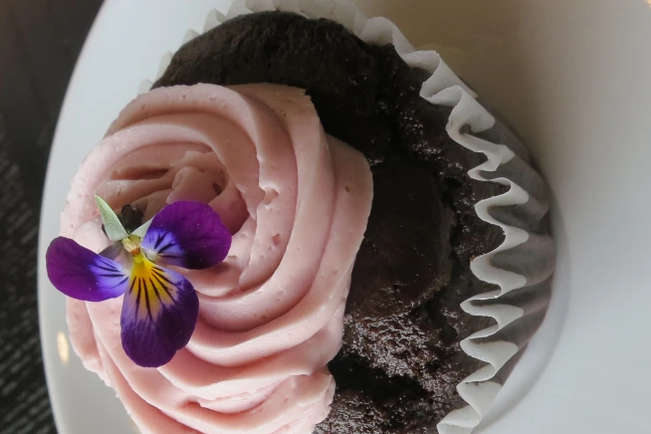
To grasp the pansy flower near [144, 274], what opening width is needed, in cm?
approx. 2.3 cm
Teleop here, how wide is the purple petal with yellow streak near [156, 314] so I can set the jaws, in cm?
approx. 1.0 cm
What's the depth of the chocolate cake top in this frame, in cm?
approx. 12.9 cm
